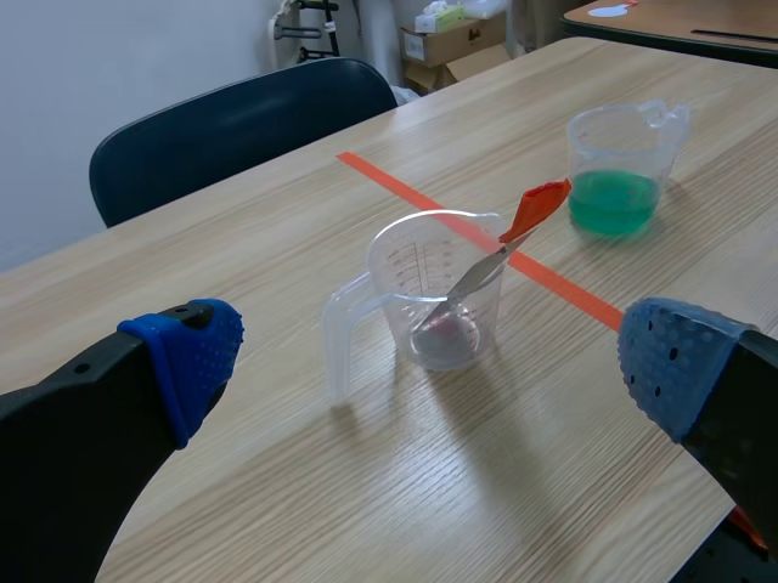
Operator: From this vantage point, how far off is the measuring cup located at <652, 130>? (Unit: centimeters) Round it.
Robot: about 42cm
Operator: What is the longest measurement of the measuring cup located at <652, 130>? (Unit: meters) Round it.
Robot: about 0.11m
